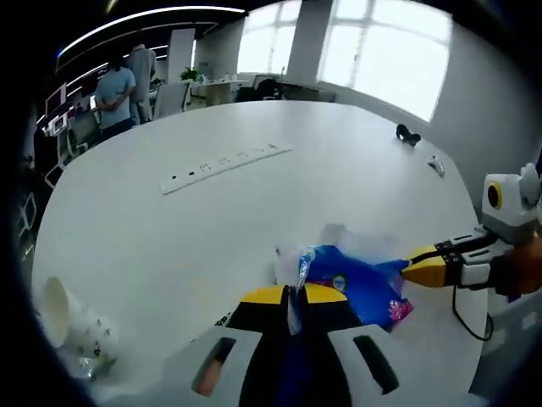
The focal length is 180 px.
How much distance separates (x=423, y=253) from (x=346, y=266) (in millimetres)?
98

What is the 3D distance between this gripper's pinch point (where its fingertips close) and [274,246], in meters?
0.084

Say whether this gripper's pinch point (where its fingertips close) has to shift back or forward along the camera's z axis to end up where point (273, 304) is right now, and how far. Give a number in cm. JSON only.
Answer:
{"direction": "back", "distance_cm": 4.4}

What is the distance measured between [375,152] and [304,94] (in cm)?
213.1

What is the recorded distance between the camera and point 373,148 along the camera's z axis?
1.771ft

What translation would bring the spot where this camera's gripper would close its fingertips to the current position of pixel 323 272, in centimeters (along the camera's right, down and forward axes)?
(3.1, -0.1, 0.7)

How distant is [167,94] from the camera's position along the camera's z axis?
104.7 centimetres

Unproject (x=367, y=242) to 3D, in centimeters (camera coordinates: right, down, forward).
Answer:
(11.2, 4.6, 23.0)

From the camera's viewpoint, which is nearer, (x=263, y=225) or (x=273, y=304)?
(x=273, y=304)

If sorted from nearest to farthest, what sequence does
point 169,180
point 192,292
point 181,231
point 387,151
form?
point 192,292
point 181,231
point 169,180
point 387,151

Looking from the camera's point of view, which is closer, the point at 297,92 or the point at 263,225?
the point at 263,225

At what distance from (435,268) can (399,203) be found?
0.228 m

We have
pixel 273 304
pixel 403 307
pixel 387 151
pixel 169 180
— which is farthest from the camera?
pixel 387 151

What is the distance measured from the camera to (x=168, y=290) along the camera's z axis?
5.54 inches

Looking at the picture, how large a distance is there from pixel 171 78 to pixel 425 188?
5796 mm

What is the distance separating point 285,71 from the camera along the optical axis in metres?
2.504

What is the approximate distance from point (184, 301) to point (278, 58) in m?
3.717

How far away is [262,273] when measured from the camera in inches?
7.01

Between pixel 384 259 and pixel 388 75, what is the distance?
8.149 feet

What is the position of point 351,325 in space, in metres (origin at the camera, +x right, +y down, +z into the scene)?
(0.028, 0.050, 0.062)

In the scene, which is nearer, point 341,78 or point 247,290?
point 247,290

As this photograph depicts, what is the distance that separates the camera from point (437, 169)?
559 mm

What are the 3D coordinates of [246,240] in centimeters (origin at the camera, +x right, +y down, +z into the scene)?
(-4.9, 3.8, 20.7)

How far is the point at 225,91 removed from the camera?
255.4 cm

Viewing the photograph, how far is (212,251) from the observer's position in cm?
18.7

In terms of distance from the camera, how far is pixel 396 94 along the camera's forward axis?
1.591 m

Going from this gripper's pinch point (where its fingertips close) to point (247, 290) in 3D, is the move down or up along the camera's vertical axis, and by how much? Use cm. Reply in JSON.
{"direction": "down", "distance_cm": 3.0}
